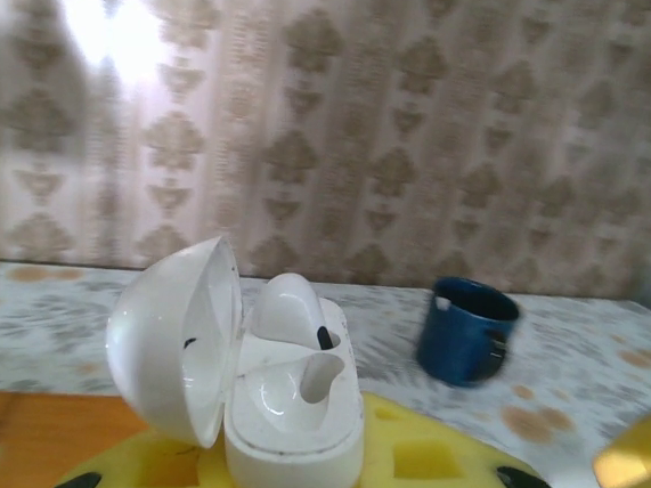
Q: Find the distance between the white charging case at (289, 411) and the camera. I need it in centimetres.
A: 6.4 centimetres
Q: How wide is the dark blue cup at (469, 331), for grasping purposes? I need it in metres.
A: 0.084 metres
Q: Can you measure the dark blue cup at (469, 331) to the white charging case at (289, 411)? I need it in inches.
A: 15.4 inches
